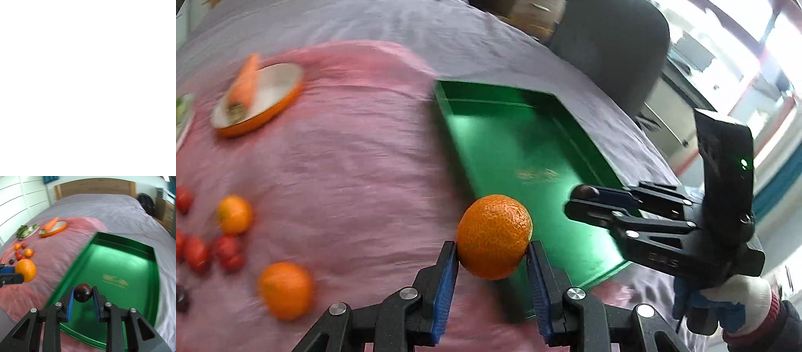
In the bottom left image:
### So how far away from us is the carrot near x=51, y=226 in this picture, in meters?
I'd estimate 0.401 meters.

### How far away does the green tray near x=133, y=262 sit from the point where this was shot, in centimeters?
22.0 centimeters from the camera.

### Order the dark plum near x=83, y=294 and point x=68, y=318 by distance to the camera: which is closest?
Going with point x=68, y=318.

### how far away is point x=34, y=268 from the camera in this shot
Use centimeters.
Its depth is about 11.4 centimeters.

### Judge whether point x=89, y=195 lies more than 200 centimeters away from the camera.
no

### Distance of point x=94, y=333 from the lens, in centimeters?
Roughly 11.8 centimeters.

